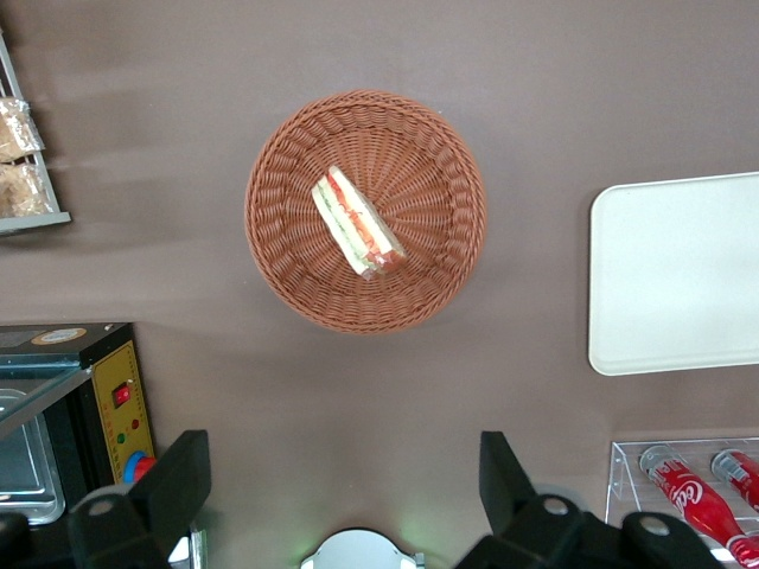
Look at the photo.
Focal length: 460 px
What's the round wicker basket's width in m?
0.289

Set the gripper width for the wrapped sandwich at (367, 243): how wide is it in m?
0.055

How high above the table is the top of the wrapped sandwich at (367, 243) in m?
0.130

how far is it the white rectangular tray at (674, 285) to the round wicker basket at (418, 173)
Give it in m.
0.382

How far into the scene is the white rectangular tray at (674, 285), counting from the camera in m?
0.623

